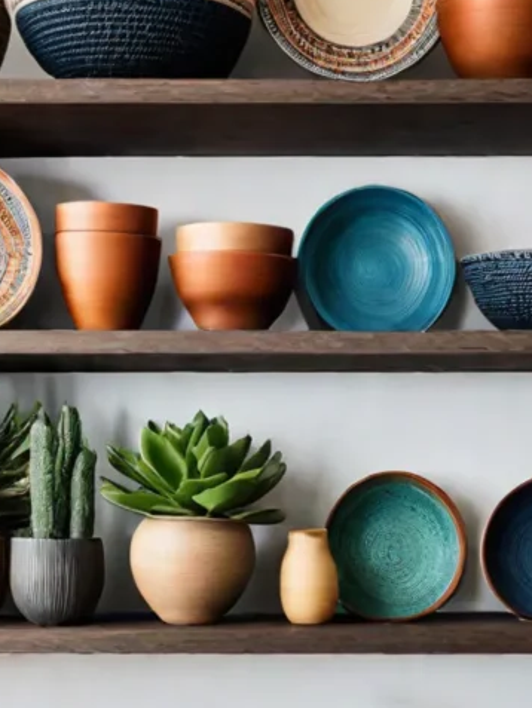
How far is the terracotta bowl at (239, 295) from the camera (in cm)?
191.3
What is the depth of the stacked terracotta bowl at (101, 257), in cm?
192.5
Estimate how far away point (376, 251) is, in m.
2.06
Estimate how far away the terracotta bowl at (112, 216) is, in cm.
192.1
